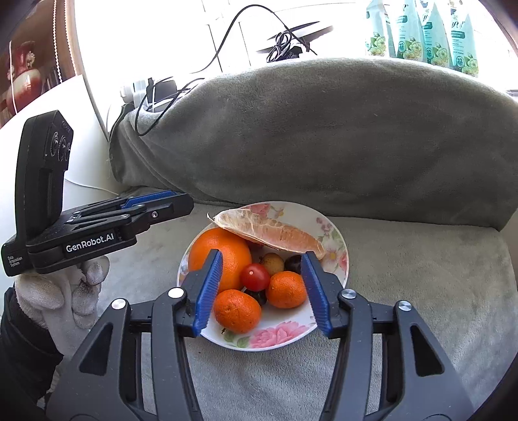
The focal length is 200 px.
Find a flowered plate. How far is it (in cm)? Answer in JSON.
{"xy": [279, 328], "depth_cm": 14.3}
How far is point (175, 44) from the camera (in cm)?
56.9
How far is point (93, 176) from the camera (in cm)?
38.3
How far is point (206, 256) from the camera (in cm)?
17.0
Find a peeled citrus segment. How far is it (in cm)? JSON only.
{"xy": [258, 228], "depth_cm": 18.9}
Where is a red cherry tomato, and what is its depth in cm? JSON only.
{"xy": [254, 277], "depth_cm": 16.2}
